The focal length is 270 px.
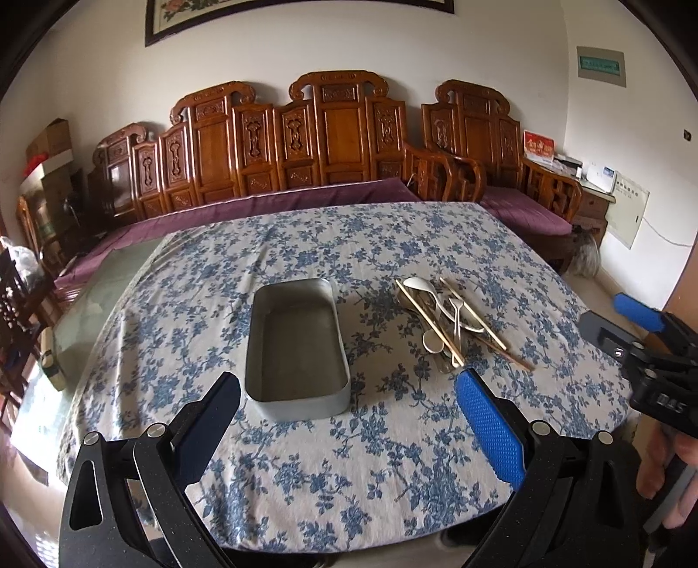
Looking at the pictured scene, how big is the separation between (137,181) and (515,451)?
1.883 m

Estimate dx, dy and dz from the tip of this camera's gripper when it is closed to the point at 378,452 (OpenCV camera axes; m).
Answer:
(0.033, 0.139, 0.134)

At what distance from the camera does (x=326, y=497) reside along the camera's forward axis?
0.737ft

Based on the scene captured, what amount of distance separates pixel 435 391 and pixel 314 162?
4.225 feet

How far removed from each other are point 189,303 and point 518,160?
186.3 cm

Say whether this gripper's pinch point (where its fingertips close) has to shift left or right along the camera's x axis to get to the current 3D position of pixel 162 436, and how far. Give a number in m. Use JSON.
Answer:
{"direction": "left", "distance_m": 0.060}

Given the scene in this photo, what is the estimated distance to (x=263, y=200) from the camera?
1.186 meters

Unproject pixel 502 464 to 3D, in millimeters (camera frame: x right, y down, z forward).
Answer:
(52, 57, 67)

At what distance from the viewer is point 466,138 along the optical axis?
4.119ft

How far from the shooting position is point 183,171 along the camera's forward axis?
1.182m

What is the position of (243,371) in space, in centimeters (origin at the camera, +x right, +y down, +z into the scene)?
(-15.1, 10.5, 35.4)

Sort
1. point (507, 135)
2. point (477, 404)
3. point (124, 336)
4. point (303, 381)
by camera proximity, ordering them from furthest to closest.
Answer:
point (507, 135) > point (124, 336) > point (303, 381) > point (477, 404)

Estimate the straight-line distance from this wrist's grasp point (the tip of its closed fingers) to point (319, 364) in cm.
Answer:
24.2

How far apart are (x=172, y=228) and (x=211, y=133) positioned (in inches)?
22.38

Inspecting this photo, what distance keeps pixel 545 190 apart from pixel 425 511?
5.366ft

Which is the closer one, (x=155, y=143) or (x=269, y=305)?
(x=269, y=305)

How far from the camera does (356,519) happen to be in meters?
0.205

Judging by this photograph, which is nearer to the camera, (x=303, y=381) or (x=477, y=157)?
(x=303, y=381)

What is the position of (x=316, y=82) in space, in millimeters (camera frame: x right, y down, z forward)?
(-166, -1110, 1053)

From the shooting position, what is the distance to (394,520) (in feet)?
0.662

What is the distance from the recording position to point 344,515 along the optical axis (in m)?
0.209

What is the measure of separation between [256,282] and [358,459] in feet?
1.259

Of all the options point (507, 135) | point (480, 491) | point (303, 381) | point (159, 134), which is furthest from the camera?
point (507, 135)

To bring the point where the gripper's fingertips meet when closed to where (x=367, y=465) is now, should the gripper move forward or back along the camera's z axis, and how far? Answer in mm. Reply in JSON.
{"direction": "forward", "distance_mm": 122}

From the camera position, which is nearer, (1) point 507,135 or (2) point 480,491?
(2) point 480,491

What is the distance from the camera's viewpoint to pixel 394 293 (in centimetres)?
47.3

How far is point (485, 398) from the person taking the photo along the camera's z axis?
0.291ft
